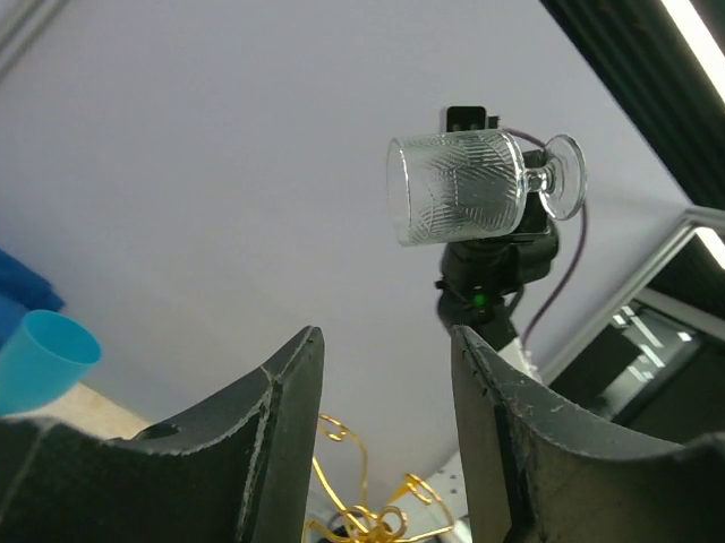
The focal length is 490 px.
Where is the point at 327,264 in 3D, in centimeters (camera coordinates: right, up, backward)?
(-5.9, 1.3, -86.5)

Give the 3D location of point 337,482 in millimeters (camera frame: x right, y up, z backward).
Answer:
(-50, -427, -990)

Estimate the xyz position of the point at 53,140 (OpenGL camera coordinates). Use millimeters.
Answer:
(-461, 196, -747)

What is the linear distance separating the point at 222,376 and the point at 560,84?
30.99 inches

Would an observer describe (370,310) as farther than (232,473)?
Yes

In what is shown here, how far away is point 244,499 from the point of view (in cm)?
6.7

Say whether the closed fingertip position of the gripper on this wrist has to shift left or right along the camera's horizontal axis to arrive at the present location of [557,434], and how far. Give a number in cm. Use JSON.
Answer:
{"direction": "right", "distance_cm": 2.0}

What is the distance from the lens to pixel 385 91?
0.80 m

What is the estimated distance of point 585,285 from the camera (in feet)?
3.09

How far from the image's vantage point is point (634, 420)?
4131 millimetres

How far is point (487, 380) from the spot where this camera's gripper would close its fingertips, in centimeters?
5.6

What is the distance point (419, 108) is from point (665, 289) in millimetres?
4561

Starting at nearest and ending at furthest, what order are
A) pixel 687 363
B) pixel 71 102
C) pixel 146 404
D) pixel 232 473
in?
1. pixel 232 473
2. pixel 71 102
3. pixel 146 404
4. pixel 687 363

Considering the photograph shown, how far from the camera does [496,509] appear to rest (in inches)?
3.34

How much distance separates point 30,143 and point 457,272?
668 mm

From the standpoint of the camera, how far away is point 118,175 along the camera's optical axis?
0.78 metres

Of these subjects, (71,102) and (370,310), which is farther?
(370,310)

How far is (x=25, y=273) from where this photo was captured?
2.543 ft

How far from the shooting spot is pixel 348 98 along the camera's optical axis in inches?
31.16

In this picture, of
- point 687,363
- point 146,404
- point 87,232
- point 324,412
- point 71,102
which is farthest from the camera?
point 687,363

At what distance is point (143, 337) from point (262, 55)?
50.5cm

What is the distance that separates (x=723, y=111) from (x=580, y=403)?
1.98m

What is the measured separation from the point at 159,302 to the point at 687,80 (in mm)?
2568

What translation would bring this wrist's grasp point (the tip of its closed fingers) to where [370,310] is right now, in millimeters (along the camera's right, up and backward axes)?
(10, -52, -752)

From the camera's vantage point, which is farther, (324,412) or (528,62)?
(324,412)

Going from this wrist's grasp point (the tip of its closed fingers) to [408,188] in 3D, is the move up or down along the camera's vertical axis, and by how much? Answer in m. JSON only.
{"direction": "up", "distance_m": 0.068}

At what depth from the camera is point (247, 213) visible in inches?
32.32
